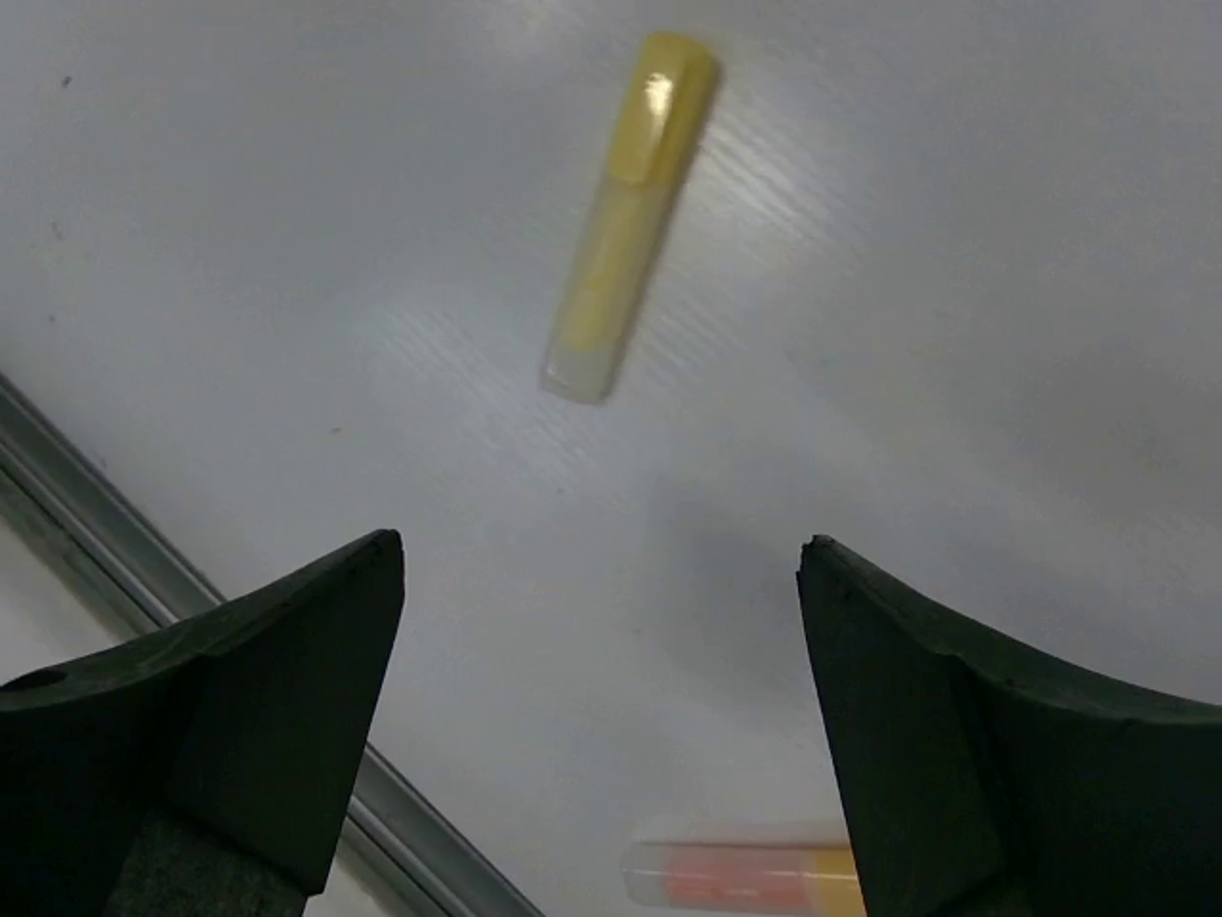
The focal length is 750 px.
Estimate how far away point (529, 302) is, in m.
0.267
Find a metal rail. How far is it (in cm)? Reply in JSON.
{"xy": [65, 511], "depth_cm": 37.1}
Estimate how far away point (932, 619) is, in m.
0.098
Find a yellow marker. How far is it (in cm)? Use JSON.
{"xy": [669, 96], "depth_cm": 22.4}
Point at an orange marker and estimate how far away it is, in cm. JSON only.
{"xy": [753, 879], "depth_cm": 27.3}
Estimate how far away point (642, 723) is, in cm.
28.8
